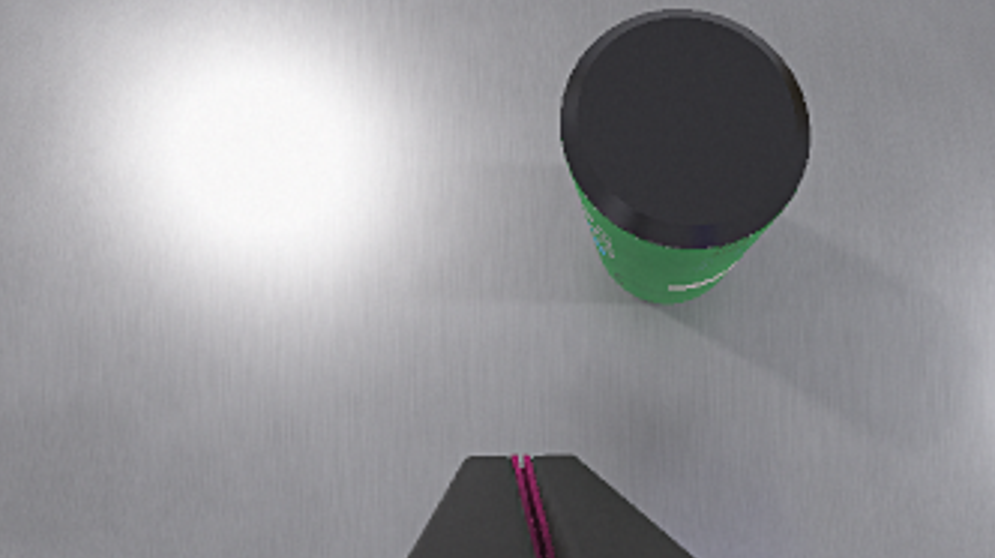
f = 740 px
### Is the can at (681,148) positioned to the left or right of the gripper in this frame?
Right

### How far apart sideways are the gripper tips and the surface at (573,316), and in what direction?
Right: 44 mm

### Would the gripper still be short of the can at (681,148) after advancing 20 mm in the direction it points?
Yep

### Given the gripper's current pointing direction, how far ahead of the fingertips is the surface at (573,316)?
About 165 mm

